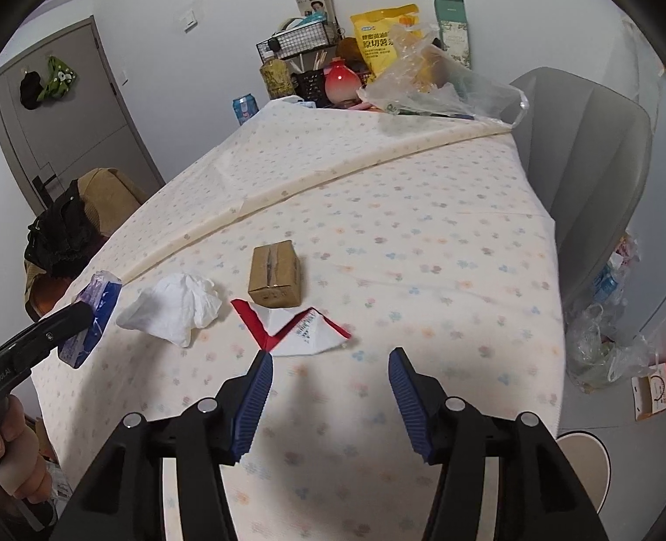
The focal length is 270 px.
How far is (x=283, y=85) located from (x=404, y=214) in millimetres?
708

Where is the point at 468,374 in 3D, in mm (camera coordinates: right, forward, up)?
(78, 131, -58)

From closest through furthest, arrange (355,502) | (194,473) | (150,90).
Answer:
1. (194,473)
2. (355,502)
3. (150,90)

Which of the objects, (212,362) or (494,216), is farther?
(494,216)

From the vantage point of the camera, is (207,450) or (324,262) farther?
(324,262)

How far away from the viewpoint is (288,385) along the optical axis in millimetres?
151

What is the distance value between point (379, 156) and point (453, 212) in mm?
139

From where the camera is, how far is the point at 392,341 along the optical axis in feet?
0.516

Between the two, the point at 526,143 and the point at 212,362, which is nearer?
the point at 212,362

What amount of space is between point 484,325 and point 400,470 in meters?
0.101

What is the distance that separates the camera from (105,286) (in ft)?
0.436

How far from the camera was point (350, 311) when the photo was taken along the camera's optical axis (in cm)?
18.0

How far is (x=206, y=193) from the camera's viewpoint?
0.402 metres

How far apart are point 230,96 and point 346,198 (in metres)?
1.126

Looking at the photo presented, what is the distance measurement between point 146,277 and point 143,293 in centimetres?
10.2

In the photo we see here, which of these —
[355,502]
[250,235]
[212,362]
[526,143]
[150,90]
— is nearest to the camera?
[355,502]

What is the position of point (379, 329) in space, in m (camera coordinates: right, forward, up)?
(0.030, 0.165, -0.037)

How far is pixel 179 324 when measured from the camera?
0.180m

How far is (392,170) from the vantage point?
308mm

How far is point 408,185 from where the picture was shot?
0.909ft

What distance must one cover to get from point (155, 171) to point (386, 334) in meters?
2.025

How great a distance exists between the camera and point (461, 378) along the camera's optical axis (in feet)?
0.428

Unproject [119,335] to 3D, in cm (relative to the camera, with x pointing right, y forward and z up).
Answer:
(-22.9, 21.4, -6.6)
